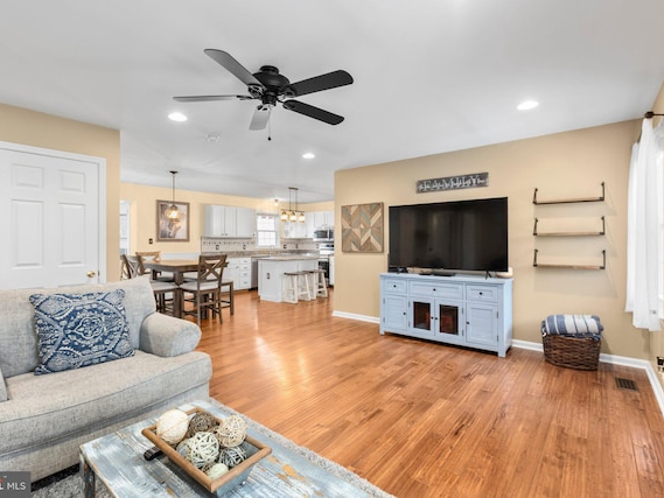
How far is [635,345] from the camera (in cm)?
338

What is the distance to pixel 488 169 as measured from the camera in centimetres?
416

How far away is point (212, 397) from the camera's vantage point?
2.61 meters

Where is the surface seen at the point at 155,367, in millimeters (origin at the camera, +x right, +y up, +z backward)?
(-1038, -700, -1983)

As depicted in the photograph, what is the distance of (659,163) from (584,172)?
3.19 feet

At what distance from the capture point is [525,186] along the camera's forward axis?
3905mm

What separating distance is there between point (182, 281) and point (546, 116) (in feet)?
16.5

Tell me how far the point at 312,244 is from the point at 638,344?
801 cm

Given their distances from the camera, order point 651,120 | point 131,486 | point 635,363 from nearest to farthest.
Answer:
point 131,486 < point 651,120 < point 635,363

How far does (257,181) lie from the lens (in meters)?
6.56

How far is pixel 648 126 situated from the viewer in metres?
2.67

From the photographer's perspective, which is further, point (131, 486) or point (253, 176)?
point (253, 176)

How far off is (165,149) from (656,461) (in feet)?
17.1

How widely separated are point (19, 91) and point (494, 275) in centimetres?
489

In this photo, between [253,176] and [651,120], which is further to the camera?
[253,176]

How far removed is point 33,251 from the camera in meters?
3.09

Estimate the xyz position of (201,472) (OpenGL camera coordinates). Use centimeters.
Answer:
(-40, -68, -102)

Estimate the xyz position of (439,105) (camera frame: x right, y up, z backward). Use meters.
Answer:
(0.93, 1.25, -3.00)

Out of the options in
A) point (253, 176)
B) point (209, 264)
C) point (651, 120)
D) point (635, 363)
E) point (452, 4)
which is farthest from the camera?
point (253, 176)

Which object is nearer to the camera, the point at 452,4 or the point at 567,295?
the point at 452,4

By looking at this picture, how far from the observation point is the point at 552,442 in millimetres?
2087

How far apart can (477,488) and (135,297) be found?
7.91ft

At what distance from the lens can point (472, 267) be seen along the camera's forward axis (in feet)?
13.3
